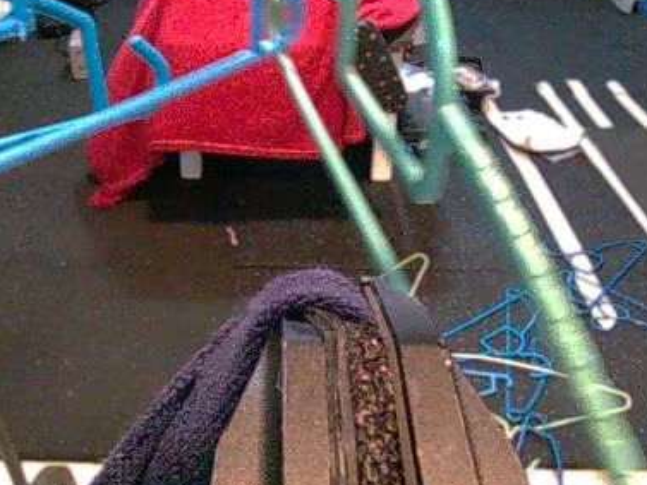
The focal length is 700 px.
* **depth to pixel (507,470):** 78 millimeters.
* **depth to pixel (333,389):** 84 millimeters.
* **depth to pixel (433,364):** 91 millimeters.
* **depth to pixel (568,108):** 1972 millimeters.
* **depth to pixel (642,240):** 1477 millimeters.
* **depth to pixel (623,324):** 1266 millimeters.
